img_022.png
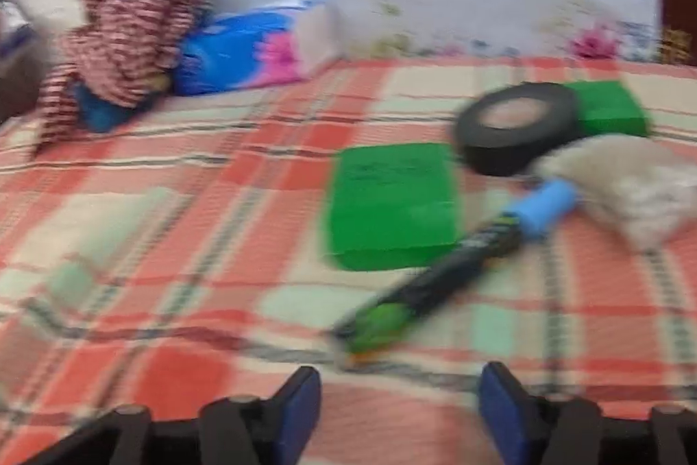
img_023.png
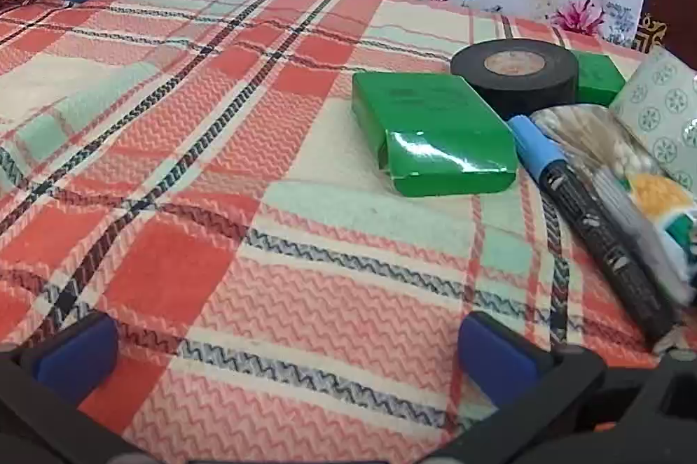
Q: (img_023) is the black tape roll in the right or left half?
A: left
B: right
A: B
